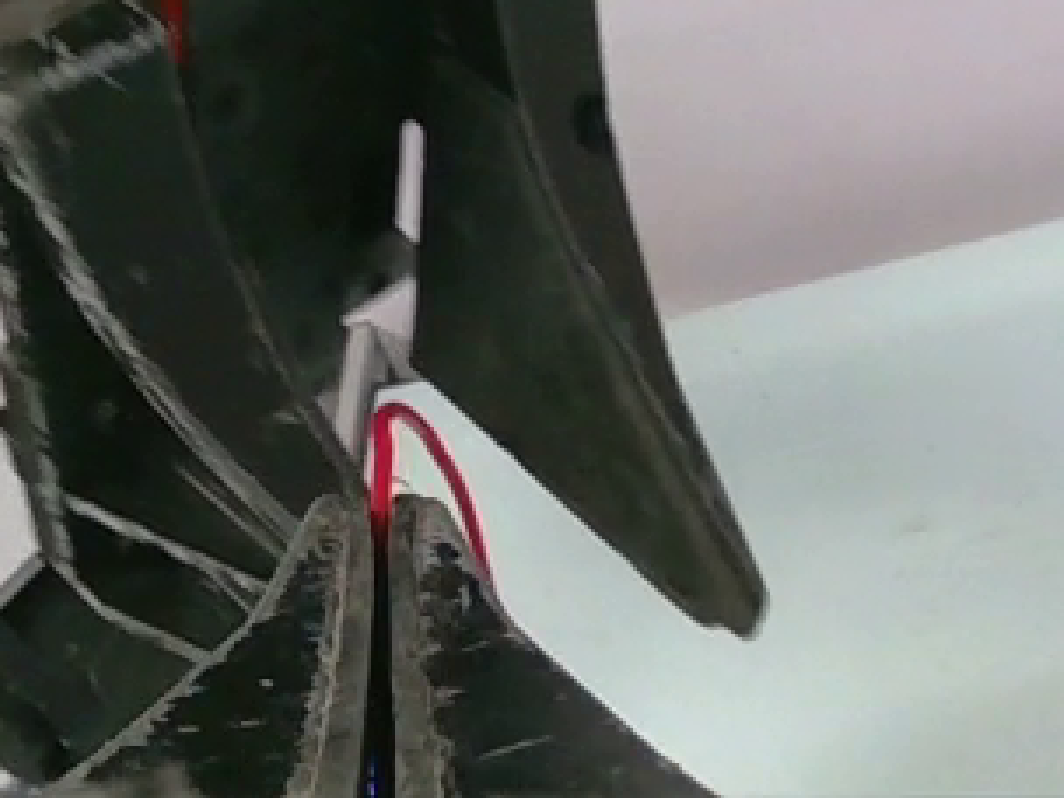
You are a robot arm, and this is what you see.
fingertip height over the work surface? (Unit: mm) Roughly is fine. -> 344
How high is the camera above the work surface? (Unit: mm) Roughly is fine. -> 437
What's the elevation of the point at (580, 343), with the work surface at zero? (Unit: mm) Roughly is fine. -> 308
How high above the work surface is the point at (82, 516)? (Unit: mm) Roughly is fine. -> 315
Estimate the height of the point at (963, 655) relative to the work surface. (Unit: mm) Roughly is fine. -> 0
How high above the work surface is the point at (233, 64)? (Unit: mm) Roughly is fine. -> 365
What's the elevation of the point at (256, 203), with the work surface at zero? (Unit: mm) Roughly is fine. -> 343
